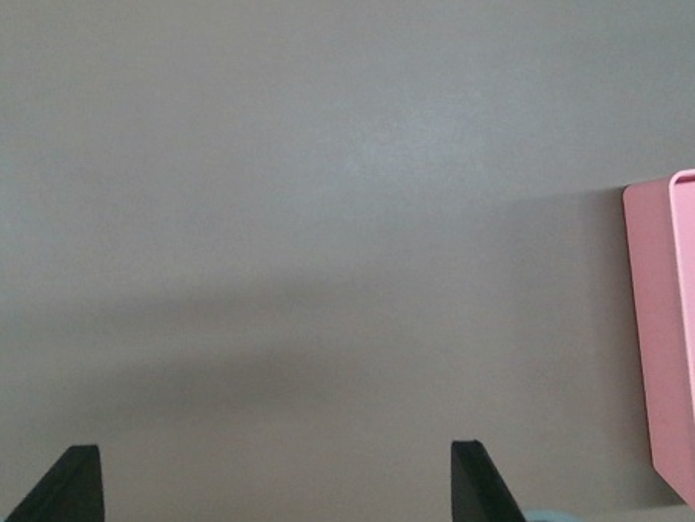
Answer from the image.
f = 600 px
Depth to the point at (x=646, y=68), please.
Options: 23.6in | 12.5in
23.6in
Depth to the point at (x=180, y=446), please.
Options: 15.2in | 6.0in | 24.2in | 9.5in
24.2in
Depth to the point at (x=238, y=389), please.
Options: 24.1in | 12.0in | 5.9in
24.1in
